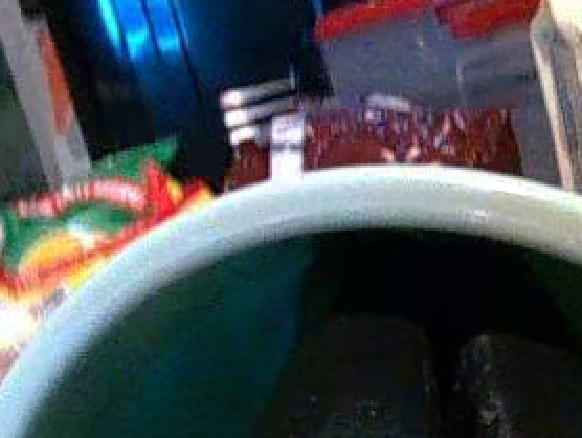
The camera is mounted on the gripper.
Camera-to-pixel (176, 254) range?
Roughly 2.7 inches.
What depth does the camera see pixel (325, 202) at?
Maybe 2.6 inches.
Tell me the distance between the camera and pixel (409, 114).
About 17.2 inches from the camera.
camera to pixel (564, 160) distance pls
Around 15.6 inches.
